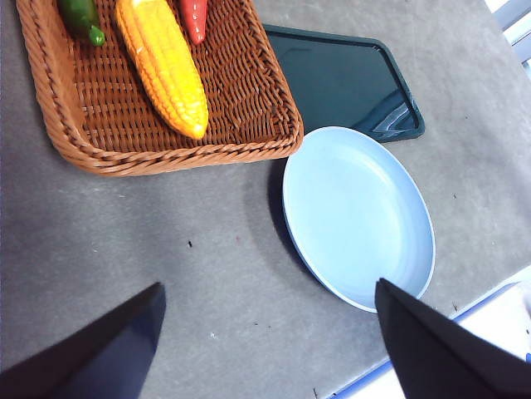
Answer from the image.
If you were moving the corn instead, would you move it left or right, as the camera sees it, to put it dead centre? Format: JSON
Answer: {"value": "right"}
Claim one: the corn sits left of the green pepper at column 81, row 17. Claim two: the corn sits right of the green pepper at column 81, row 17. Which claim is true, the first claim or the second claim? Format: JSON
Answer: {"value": "the second claim"}
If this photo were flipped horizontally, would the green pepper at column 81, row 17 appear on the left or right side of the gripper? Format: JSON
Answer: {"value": "right"}
